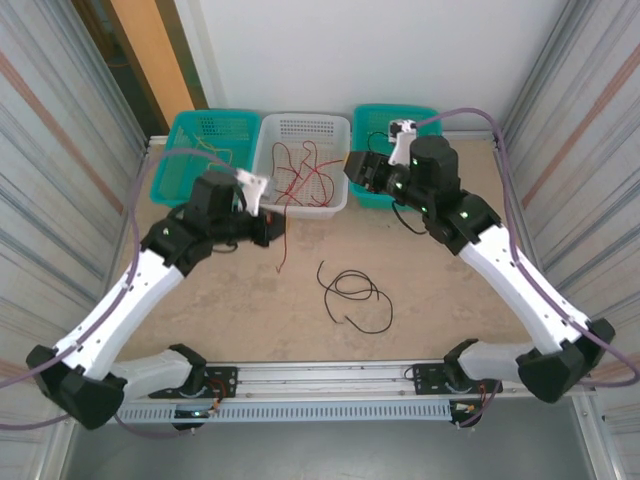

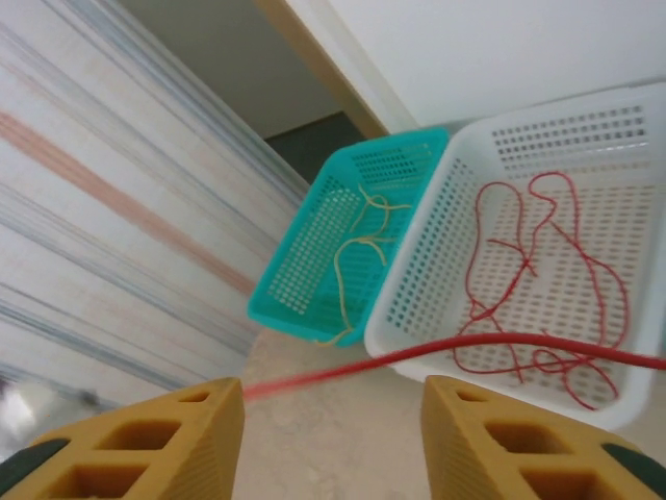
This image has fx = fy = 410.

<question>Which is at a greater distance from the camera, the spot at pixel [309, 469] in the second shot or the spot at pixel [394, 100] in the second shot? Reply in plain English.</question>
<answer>The spot at pixel [394, 100] in the second shot, by depth.</answer>
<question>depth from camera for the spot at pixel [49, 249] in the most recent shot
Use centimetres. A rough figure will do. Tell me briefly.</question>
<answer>About 63 cm from the camera.</answer>
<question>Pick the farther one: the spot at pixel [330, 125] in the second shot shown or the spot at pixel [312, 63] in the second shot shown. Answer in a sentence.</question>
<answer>My answer is the spot at pixel [330, 125] in the second shot shown.</answer>
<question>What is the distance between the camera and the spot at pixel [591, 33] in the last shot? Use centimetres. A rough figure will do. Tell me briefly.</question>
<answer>48 cm or so.</answer>
